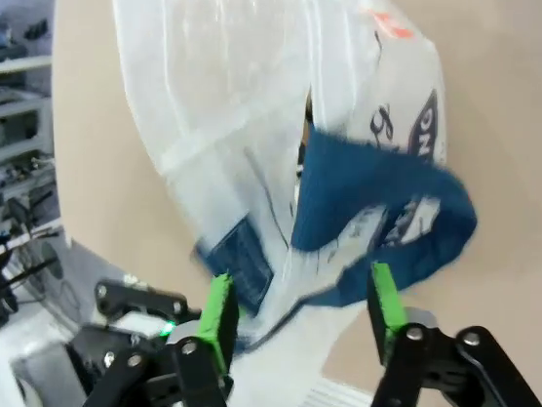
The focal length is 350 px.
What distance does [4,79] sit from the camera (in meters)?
2.072

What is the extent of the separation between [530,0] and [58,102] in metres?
0.783

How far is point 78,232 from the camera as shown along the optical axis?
0.691 m

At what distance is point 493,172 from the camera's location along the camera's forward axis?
32.0 cm

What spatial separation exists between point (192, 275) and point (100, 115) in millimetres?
328

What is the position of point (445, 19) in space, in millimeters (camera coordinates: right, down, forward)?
(173, -184, 290)

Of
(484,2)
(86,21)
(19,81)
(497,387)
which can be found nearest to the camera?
(497,387)

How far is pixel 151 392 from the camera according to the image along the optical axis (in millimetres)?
93

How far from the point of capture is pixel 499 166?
31.6cm

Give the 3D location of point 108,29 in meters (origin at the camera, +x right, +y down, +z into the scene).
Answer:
(-0.281, -0.302, 0.520)

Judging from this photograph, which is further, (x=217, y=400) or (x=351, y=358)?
(x=351, y=358)

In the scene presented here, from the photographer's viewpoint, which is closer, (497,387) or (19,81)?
(497,387)

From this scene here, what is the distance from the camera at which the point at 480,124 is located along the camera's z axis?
316 mm

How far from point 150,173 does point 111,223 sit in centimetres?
15.8

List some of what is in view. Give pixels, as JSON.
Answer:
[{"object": "loose navy handle", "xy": [383, 211]}]

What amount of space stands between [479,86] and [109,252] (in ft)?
2.178

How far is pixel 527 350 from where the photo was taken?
33.4 cm

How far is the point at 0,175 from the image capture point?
202.7 cm
